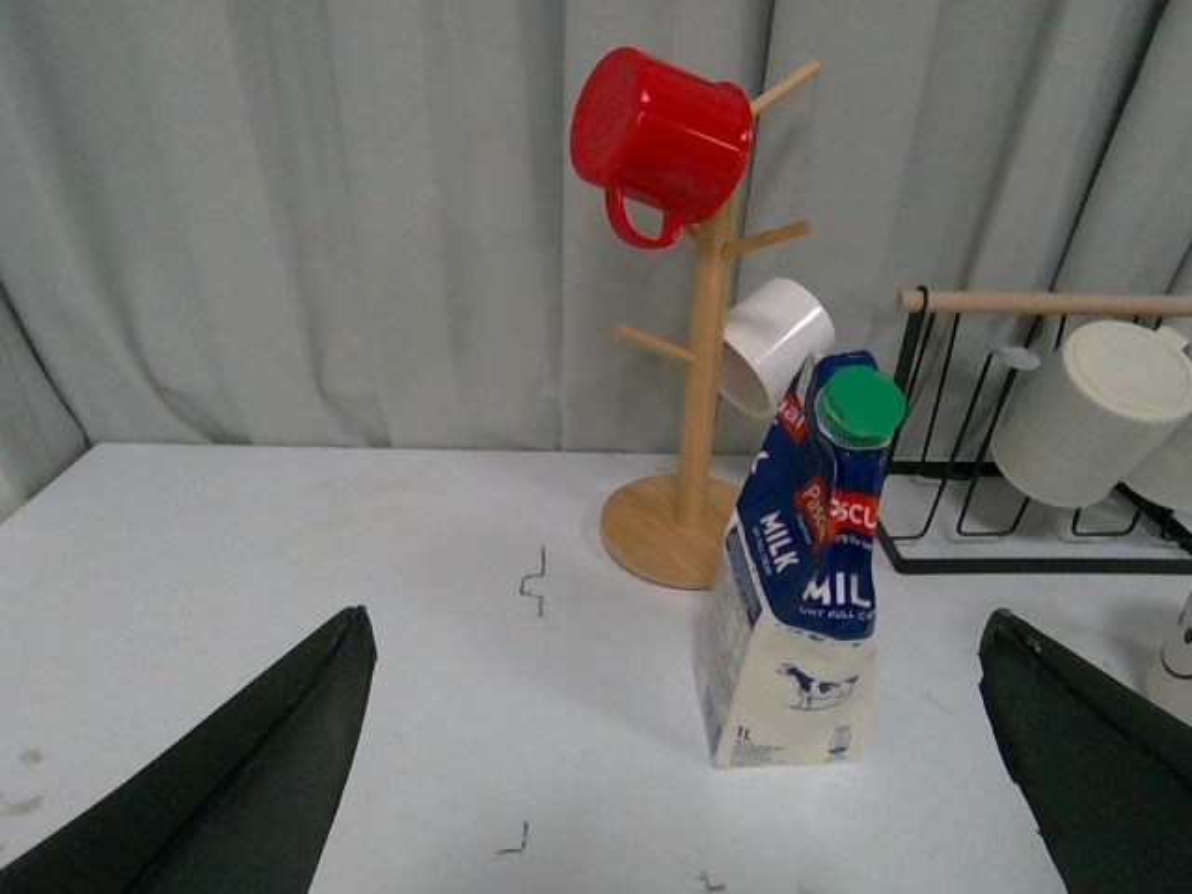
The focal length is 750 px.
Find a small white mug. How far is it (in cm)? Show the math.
Location: (1107, 399)
Edge pixels: (1046, 362), (1142, 458)
Apparent span = sqrt((1142 - 1046)^2 + (458 - 362)^2) = 136 px
Real span ≈ 7.7 cm
Depth = focal length * real span / apparent span = 750 * 7.7 / 136 = 42.5 cm
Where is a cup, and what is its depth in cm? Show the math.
Location: (660, 135)
Edge pixels: (623, 239), (684, 69)
Apparent span = sqrt((684 - 623)^2 + (239 - 69)^2) = 181 px
Real span ≈ 8.5 cm
Depth = focal length * real span / apparent span = 750 * 8.5 / 181 = 35.2 cm
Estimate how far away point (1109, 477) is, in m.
0.451
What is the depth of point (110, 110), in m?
0.474
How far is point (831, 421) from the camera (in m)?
0.280
